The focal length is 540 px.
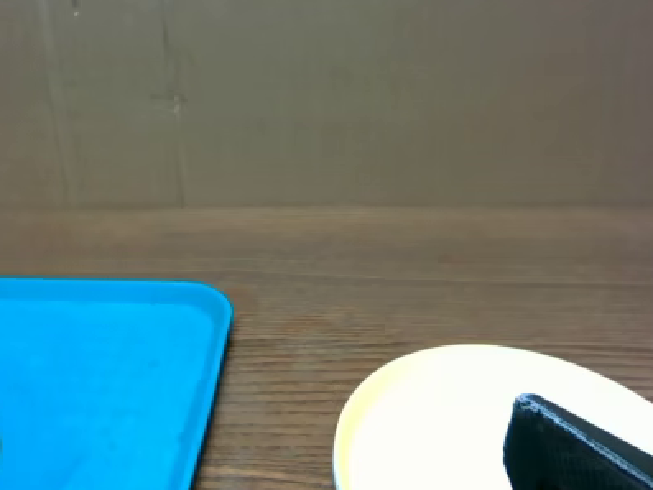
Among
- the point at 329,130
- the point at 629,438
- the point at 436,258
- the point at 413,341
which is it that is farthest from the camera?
the point at 329,130

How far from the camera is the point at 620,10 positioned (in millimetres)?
547

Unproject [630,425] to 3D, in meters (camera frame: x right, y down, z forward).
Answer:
(0.161, 0.096, 0.314)

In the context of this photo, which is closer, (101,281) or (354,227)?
(101,281)

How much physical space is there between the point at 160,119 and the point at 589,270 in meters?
0.46

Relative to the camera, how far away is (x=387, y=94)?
578 mm

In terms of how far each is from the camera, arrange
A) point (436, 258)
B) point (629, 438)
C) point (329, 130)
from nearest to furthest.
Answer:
1. point (629, 438)
2. point (436, 258)
3. point (329, 130)

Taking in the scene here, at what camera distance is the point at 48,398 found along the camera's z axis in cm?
33.9

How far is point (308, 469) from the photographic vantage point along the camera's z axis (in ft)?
1.01

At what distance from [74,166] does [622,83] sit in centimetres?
60.6

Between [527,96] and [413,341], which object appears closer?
[413,341]

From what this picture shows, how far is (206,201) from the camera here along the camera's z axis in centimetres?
63.1

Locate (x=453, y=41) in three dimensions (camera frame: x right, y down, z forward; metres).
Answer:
(0.126, -0.206, 0.556)

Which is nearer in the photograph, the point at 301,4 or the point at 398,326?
the point at 398,326

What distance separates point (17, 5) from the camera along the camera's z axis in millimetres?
530

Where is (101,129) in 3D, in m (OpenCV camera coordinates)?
(-0.264, -0.136, 0.591)

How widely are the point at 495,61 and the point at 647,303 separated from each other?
0.27 m

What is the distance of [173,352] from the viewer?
385 millimetres

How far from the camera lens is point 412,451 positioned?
1.028 feet

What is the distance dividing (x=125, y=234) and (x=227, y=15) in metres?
0.26

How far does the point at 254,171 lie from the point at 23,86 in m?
0.29

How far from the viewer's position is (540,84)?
0.58 metres

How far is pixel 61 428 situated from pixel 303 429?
0.15m
